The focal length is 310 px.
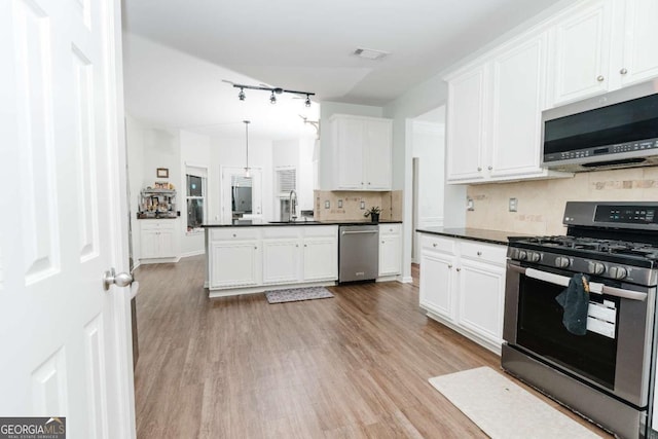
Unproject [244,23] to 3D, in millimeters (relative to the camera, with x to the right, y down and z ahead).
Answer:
(-746, -1726, 2709)

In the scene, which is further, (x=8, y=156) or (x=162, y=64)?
(x=162, y=64)

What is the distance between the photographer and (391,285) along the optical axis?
455cm

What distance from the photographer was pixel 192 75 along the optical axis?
12.7ft

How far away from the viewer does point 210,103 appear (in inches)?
192

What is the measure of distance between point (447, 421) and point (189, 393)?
1.58 metres

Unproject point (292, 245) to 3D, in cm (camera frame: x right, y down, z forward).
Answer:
(-50, 35, 421)

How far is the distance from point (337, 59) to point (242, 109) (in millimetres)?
2369

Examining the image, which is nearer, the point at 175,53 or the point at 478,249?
the point at 478,249

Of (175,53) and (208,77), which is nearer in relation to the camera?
(175,53)

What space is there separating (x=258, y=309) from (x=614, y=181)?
11.0 ft

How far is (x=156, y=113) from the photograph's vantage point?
5.41 m

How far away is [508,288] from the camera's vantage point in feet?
7.27

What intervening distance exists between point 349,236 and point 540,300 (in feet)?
8.83

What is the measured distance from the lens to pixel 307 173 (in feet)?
23.9

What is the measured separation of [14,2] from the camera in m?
0.59

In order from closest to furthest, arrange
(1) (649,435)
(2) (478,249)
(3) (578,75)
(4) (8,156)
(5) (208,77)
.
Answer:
(4) (8,156), (1) (649,435), (3) (578,75), (2) (478,249), (5) (208,77)

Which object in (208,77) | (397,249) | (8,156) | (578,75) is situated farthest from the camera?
(397,249)

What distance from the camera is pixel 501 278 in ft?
7.64

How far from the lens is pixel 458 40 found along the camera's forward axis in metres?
3.04

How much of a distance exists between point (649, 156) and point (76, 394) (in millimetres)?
2727

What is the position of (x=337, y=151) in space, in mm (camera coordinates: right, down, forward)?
(132, -1022, 4641)

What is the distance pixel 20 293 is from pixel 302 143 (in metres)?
6.95
